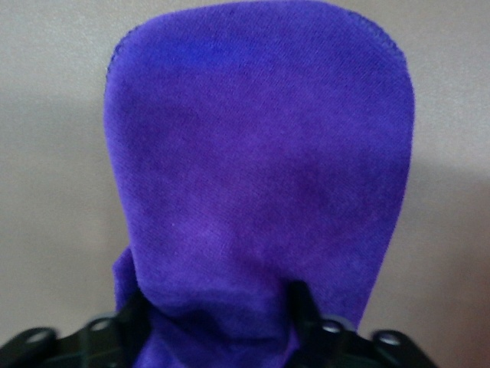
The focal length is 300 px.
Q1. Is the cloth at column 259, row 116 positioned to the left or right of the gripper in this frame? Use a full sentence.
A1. To bring the tool in line with the cloth at column 259, row 116, nudge it right.

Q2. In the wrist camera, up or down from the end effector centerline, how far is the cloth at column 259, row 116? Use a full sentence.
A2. In the end effector frame, the vertical misalignment between the approach axis and the cloth at column 259, row 116 is 3.6 inches up.

